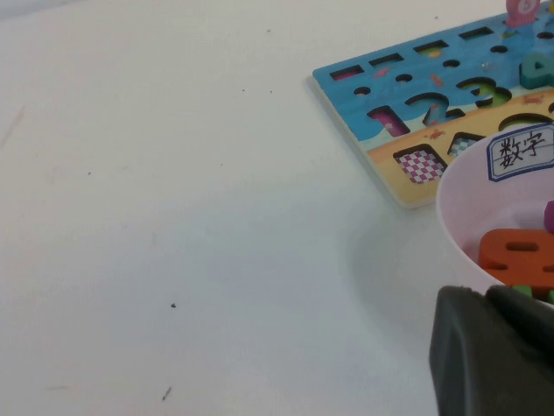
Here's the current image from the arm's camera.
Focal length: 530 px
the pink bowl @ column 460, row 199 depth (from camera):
291 mm
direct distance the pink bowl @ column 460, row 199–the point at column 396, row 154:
90 mm
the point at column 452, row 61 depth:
452 mm
